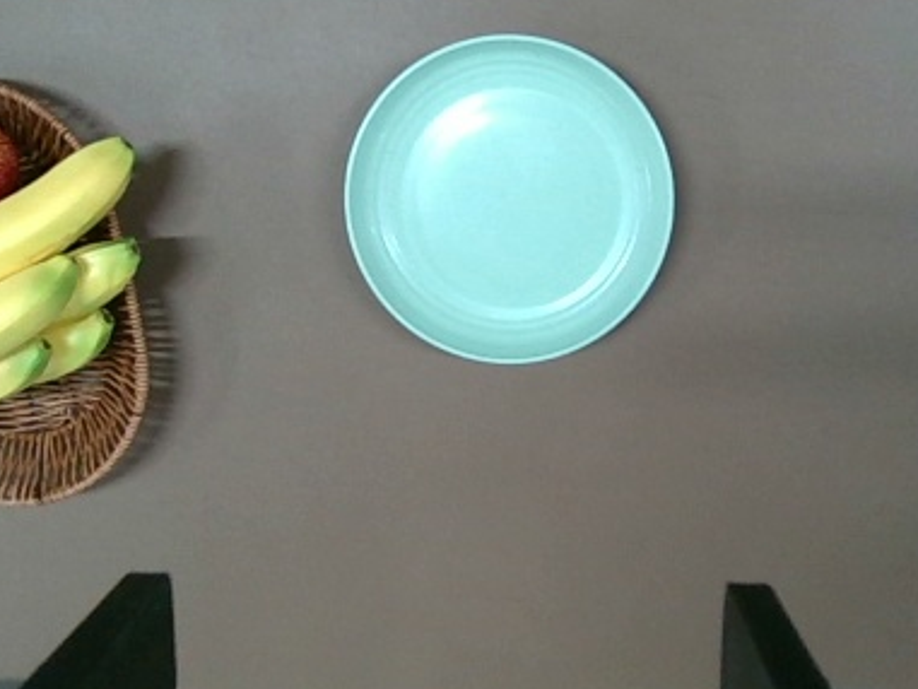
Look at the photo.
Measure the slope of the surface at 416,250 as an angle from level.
Approximately 21°
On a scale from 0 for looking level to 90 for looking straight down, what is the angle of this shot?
Approximately 74°
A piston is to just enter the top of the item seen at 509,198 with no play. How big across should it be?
Approximately 18.6 cm
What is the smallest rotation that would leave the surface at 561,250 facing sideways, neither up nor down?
Approximately 87°
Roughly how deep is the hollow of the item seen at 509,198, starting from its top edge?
Approximately 2.0 cm
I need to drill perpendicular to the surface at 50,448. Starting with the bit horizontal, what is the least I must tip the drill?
Approximately 65°
